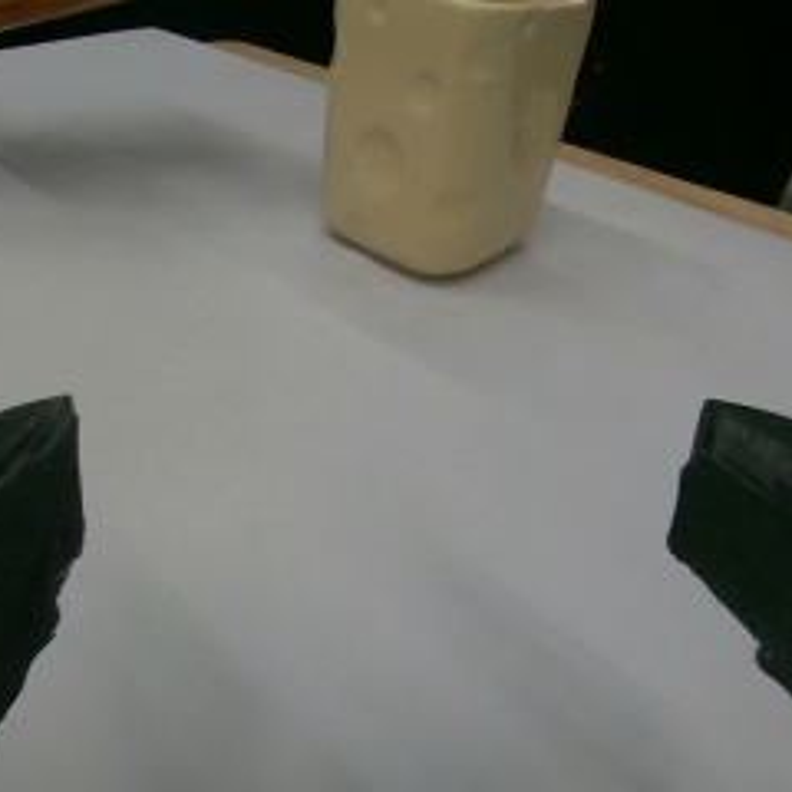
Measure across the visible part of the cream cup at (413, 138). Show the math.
Real span ≈ 10.0 cm
Endpoints: (325, 138), (559, 138)
Span in the image = 559 - 325 = 234 px
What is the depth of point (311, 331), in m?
0.281
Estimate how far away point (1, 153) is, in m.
0.405
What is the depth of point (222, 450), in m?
0.224
